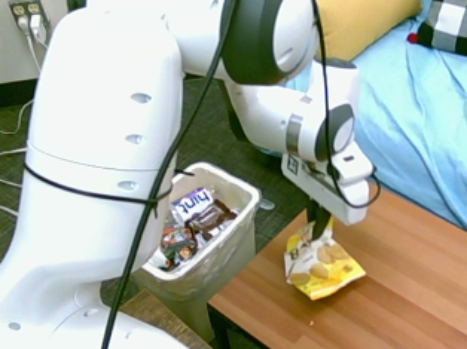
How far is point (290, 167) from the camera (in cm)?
107.6
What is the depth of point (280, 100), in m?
0.859
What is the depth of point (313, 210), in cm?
106.6
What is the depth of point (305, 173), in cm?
104.0
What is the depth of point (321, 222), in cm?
105.3
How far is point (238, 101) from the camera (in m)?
0.816
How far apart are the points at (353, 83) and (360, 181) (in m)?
0.162
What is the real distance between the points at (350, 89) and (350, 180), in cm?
14.4
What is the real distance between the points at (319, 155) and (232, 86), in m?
0.164
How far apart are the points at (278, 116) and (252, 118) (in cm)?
4.0
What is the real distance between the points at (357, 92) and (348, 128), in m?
0.079
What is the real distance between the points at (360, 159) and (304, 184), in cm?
13.6
